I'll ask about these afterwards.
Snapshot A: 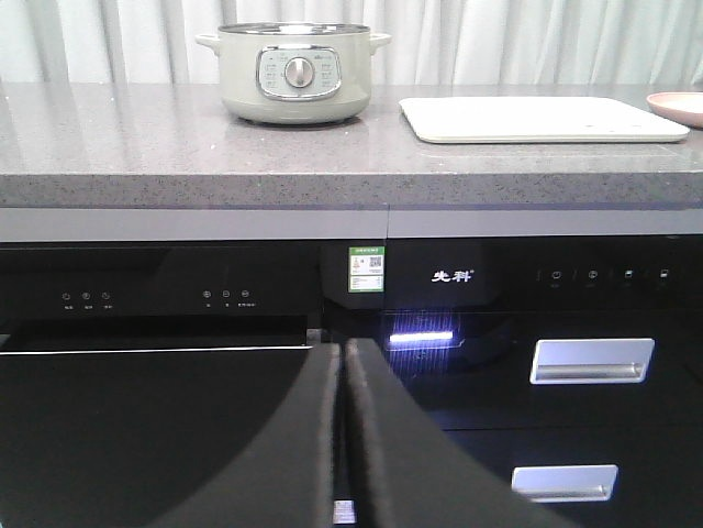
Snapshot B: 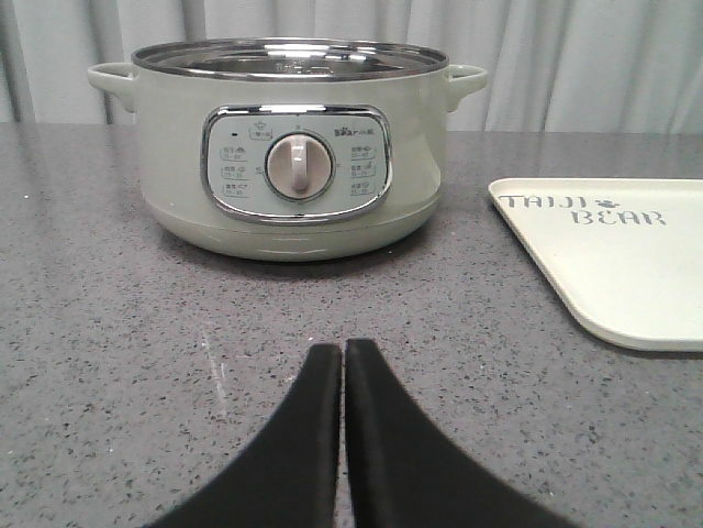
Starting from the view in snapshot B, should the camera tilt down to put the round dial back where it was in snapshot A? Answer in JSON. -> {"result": "yes"}
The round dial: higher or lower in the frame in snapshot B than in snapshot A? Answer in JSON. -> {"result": "lower"}
